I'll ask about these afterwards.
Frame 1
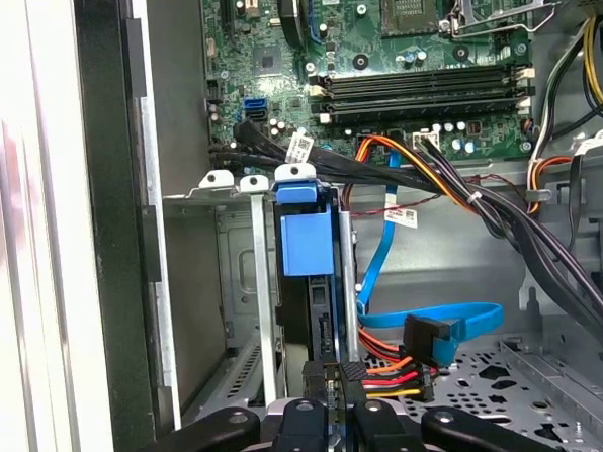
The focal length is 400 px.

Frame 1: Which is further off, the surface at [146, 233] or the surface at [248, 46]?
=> surface at [248, 46]
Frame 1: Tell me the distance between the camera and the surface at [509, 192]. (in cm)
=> 30.4
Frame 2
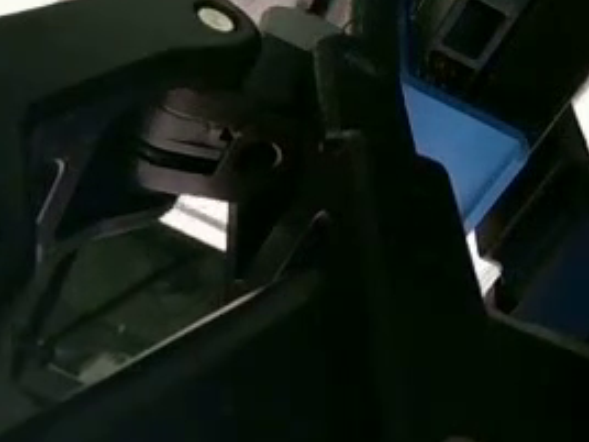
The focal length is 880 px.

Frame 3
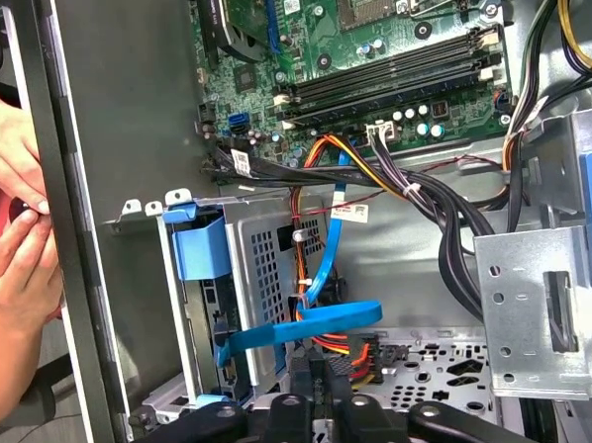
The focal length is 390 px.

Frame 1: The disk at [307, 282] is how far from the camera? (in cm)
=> 17.7
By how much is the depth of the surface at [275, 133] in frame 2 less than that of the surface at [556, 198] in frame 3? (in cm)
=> 5.8
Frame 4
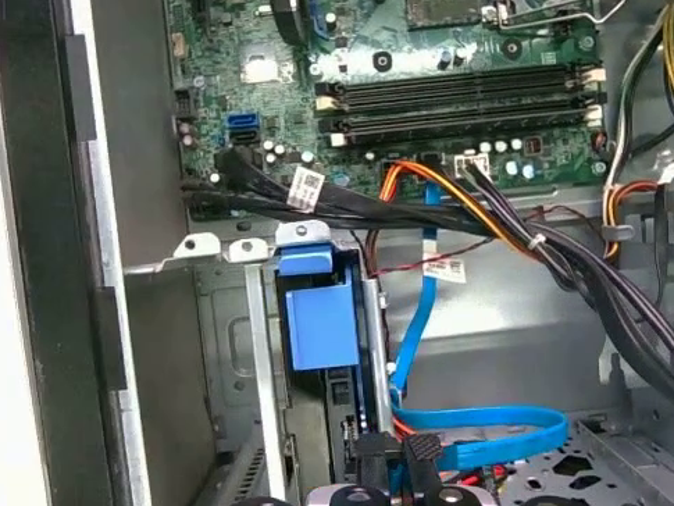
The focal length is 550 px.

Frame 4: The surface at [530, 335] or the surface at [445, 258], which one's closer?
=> surface at [445, 258]
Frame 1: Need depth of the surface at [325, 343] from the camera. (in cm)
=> 17.8
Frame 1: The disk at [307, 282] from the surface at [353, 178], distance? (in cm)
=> 9.5
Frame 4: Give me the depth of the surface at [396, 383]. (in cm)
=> 25.9
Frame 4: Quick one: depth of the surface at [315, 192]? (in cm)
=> 24.7
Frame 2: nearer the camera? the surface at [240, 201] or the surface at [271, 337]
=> surface at [271, 337]
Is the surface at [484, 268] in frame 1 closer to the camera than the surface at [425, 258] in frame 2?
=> No.
